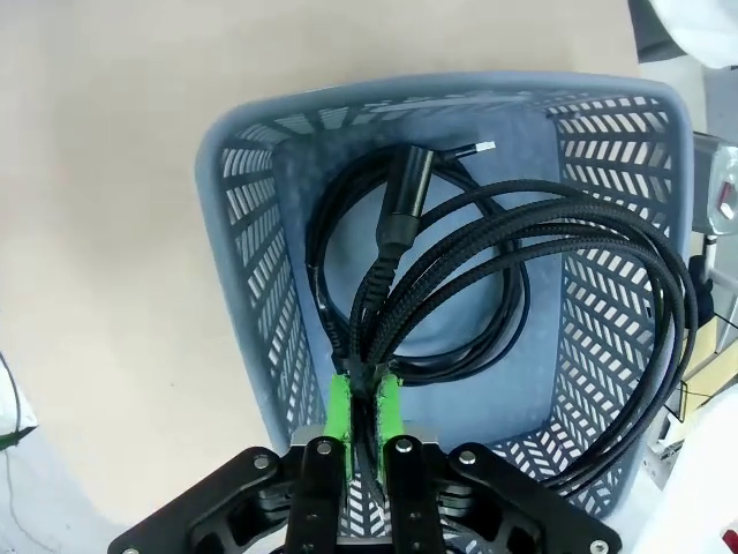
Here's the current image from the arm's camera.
pixel (488, 399) depth estimate - 13.3 in.
depth at pixel (114, 262) - 10.5 in.
distant one of pixel (457, 521), pixel (497, 79) - Pixel (497, 79).
pixel (409, 409) farther than pixel (648, 313) by - 4.9 in.
pixel (534, 472) depth estimate - 12.3 in.
range pixel (488, 399) to pixel (457, 521) - 10.0 in.
